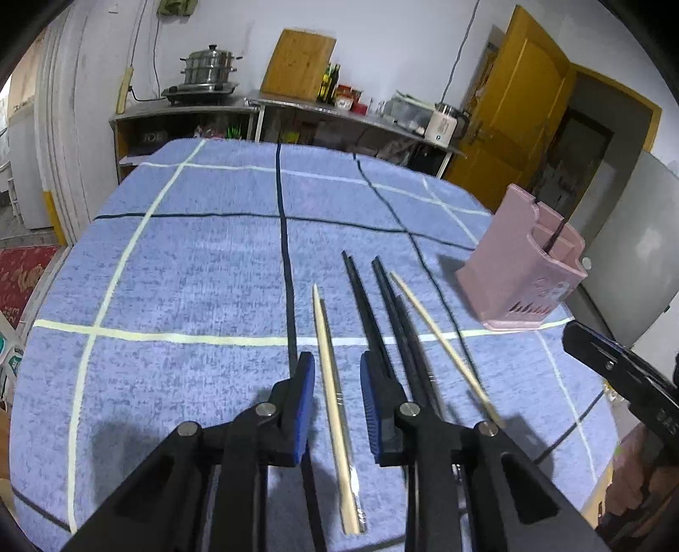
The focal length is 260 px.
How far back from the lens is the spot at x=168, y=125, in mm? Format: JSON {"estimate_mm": 894}
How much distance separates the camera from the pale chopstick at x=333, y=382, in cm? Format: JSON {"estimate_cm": 17.6}
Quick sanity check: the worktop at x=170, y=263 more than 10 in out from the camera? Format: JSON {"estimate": false}
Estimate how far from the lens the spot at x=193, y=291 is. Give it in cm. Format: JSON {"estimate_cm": 19.2}
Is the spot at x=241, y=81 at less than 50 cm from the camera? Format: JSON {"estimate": false}
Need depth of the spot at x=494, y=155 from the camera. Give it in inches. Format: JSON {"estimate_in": 52.0}
